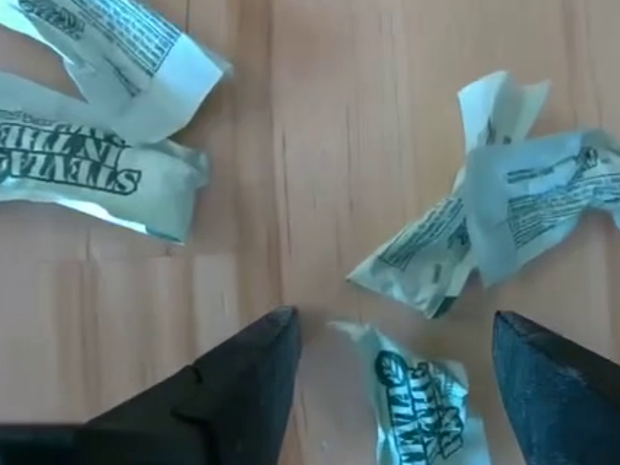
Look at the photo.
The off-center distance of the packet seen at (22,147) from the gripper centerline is 7.8 centimeters left.
